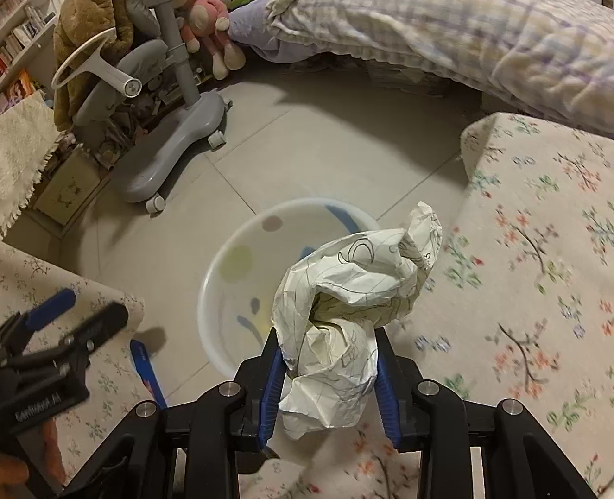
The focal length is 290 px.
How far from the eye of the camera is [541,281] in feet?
0.494

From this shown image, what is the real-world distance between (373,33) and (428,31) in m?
0.150

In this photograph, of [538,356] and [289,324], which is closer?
[289,324]

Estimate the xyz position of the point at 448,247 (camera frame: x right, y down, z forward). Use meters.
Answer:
(0.107, -0.003, 0.198)

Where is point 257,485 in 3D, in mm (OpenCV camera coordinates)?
(-67, 287, 259)

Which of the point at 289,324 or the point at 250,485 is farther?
the point at 250,485

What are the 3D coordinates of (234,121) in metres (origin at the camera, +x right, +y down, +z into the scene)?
(-0.293, -0.509, 1.034)

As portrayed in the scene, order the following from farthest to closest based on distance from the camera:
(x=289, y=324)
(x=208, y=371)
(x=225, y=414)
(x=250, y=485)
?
(x=208, y=371) > (x=250, y=485) > (x=289, y=324) > (x=225, y=414)

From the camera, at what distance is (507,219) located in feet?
0.614

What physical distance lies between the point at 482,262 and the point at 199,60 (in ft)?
5.291

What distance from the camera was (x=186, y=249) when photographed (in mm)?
741

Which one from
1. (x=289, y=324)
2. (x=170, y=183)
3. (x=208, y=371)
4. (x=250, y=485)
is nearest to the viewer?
(x=289, y=324)

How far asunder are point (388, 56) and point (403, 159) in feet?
0.864

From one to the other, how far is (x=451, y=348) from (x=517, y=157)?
0.197 m

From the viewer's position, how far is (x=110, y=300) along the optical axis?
1.517ft

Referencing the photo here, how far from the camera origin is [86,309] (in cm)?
42.3

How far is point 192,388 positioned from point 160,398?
0.315ft

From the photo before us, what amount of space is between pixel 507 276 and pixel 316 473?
0.190m

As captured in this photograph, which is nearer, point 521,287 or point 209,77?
point 521,287

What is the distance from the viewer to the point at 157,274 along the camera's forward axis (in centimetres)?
73.4

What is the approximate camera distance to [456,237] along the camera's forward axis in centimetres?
19.8

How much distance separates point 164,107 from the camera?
48.97 inches

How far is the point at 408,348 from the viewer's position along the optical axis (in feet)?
0.560
